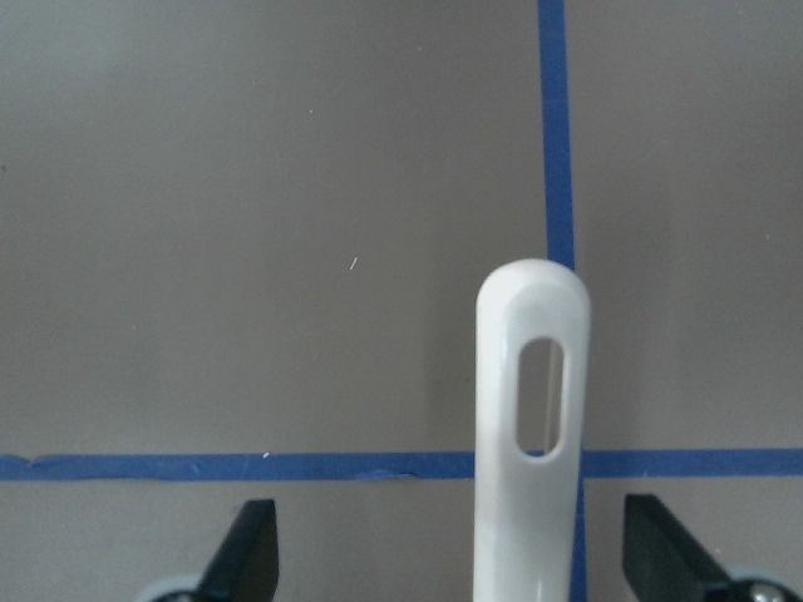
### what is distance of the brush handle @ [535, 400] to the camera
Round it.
The camera is 21 centimeters from the brush handle @ [535, 400].

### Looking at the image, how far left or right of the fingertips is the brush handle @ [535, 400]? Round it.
3 centimeters to the right, more or less.

